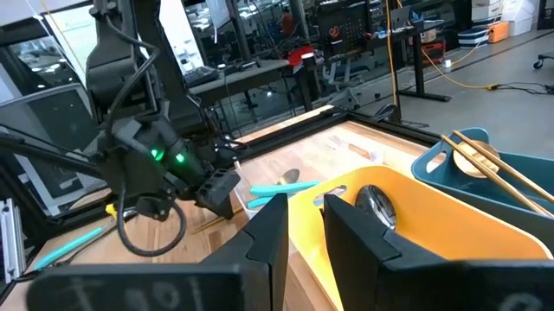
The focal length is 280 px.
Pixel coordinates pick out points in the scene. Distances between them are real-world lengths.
Q1. Let me check the distance from pixel 349,227 to pixel 122,27. Tell me briefly.
A1. From pixel 349,227 to pixel 122,27 it is 417mm.

Q2. which is deeper pixel 122,27 or pixel 485,31
Answer in a sentence.
A2. Of pixel 122,27 and pixel 485,31, the one farther from the camera is pixel 485,31.

Q3. In the actual world, pixel 246,69 is how far from pixel 370,155? Tell me briefly.
A3. Taking depth into account, pixel 246,69 and pixel 370,155 are 717mm apart.

Q4. i need the depth for pixel 441,223
Tell me briefly.
A4. The photo places pixel 441,223 at a depth of 269mm.

Q5. does pixel 370,155 exceed 700mm in distance from the camera
A5. no

Q6. How far apart are pixel 27,85 and pixel 485,31 in real space, point to point? Tell me briefly.
A6. Between pixel 27,85 and pixel 485,31, the distance is 5944mm.

